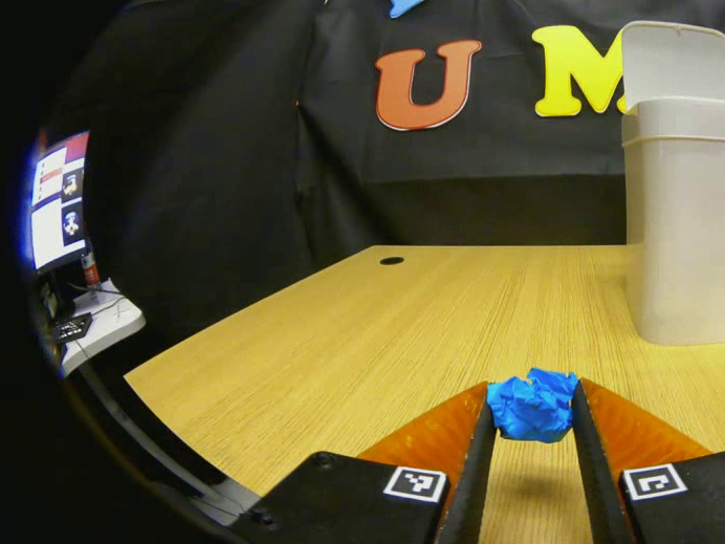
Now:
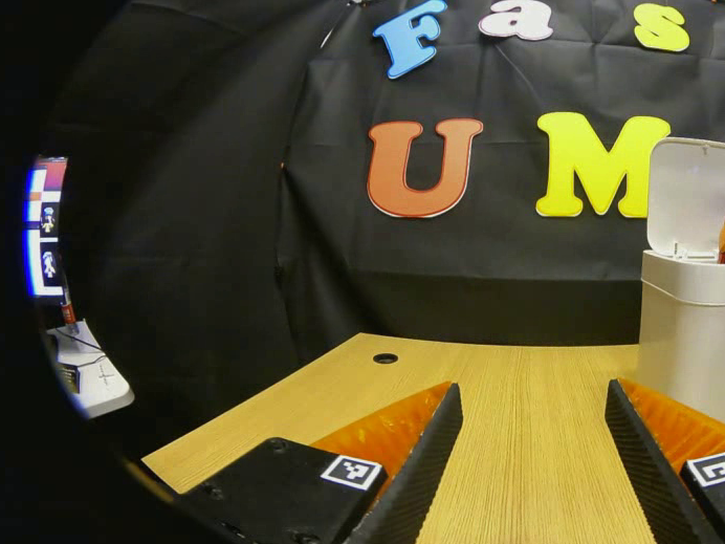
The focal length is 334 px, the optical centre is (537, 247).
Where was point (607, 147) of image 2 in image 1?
[601, 53]
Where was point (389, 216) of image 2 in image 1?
[397, 131]
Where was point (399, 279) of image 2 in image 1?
[409, 188]
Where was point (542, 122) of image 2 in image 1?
[536, 35]
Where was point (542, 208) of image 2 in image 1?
[541, 109]
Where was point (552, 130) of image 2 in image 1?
[547, 41]
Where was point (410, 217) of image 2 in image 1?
[416, 129]
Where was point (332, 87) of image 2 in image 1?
[338, 32]
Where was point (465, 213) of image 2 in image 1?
[468, 119]
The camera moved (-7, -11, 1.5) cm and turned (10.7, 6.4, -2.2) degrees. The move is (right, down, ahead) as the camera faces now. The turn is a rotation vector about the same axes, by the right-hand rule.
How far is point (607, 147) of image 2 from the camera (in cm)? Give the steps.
Same point in image 1: (601, 53)
Lens distortion: too large to triangulate
Estimated depth ~ 72.2 cm
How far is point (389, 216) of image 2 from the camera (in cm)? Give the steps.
Same point in image 1: (397, 131)
Lens distortion: too large to triangulate
Estimated depth ~ 68.4 cm
